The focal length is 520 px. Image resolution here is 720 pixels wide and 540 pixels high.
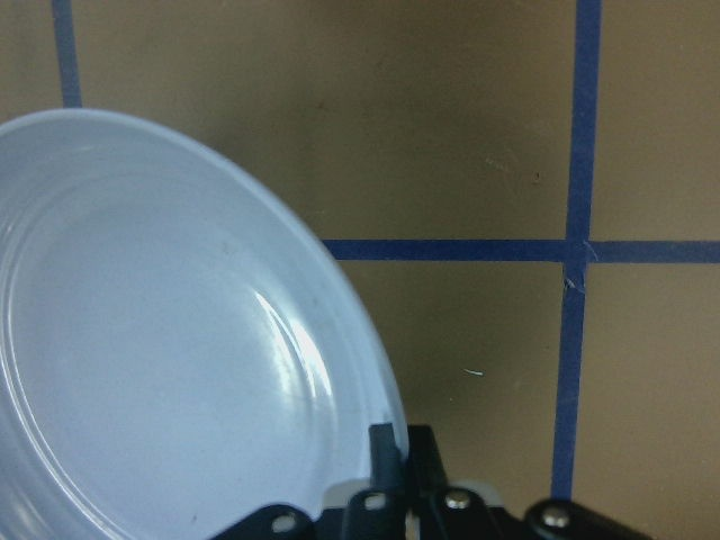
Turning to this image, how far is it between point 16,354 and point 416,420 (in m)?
0.17

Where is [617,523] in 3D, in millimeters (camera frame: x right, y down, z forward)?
(51, 51, 105)

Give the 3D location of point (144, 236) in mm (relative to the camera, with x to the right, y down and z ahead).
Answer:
(-72, -11, 174)

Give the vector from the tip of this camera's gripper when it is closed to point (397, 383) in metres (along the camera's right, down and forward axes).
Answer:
(0.006, -0.002, 0.098)

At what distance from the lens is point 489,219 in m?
0.24

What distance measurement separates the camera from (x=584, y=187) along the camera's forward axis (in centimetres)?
22.8

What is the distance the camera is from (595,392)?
9.59 inches

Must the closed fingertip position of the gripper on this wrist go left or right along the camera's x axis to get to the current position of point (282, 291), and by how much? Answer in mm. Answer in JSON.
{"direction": "left", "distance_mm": 37}

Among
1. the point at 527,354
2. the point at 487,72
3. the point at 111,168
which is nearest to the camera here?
the point at 111,168

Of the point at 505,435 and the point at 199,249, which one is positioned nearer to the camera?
the point at 199,249

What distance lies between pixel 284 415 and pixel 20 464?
0.11 metres

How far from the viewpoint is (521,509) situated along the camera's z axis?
0.26 metres

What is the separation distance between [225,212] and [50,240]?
0.07 m

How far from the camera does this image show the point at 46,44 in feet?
0.83

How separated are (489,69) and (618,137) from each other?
0.06m

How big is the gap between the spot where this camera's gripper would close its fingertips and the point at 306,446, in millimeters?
37

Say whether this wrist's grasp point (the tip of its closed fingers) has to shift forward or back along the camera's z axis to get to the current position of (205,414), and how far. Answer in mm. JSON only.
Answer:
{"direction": "forward", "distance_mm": 28}

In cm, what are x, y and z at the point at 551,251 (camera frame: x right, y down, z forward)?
(8.5, -0.8, 23.5)

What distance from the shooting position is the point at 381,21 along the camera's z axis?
8.95 inches

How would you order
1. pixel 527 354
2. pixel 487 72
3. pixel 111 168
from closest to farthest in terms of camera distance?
1. pixel 111 168
2. pixel 487 72
3. pixel 527 354

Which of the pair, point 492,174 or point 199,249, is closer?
point 199,249

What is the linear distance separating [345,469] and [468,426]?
0.10 m

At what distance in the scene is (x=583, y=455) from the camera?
9.84 inches

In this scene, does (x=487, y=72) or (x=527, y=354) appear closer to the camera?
(x=487, y=72)

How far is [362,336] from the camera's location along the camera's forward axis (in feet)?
0.52

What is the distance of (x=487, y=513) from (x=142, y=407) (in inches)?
5.37

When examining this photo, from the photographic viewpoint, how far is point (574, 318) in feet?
0.78
